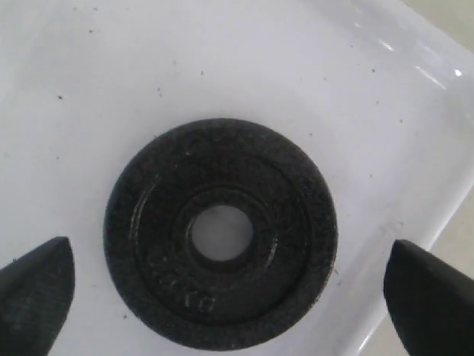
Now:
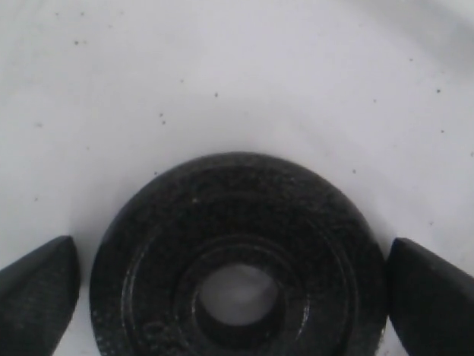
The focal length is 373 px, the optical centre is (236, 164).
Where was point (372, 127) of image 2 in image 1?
[323, 103]
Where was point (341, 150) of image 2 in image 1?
[300, 121]
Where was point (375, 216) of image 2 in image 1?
[327, 172]
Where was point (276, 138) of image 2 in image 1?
[250, 112]
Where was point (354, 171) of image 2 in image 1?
[310, 137]
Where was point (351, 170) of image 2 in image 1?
[307, 136]
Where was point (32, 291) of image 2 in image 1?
on the gripper
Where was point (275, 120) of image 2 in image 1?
[249, 97]
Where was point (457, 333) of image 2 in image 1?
on the gripper
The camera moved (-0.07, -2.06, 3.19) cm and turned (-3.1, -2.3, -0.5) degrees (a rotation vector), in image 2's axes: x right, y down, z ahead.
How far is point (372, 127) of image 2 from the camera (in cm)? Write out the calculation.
Same point in image 1: (323, 103)
Lens distortion: small
With the camera's turn undone = (323, 103) rotated by (3.1, 2.3, 0.5) degrees = (341, 82)
Shift in y = 82 - 127 = -45 px
Pixels from centre = 82 - 164 = -82 px
Depth = (focal length · move down - pixels from centre · move ahead) / shift = (373 · (-2.06) - (-82) · 3.19) / (-45) = (-768.38 - (-261.58)) / (-45) = -506.8 / (-45) = 11.3 cm
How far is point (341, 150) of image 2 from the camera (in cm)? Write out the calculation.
Same point in image 1: (300, 121)
Lens distortion: small
With the camera's turn undone = (300, 121) rotated by (3.1, 2.3, 0.5) degrees = (317, 101)
Shift in y = 101 - 150 = -49 px
Pixels from centre = 101 - 164 = -63 px
Depth = (focal length · move down - pixels from centre · move ahead) / shift = (373 · (-2.06) - (-63) · 3.19) / (-49) = (-768.38 - (-200.97)) / (-49) = -567.41 / (-49) = 11.6 cm
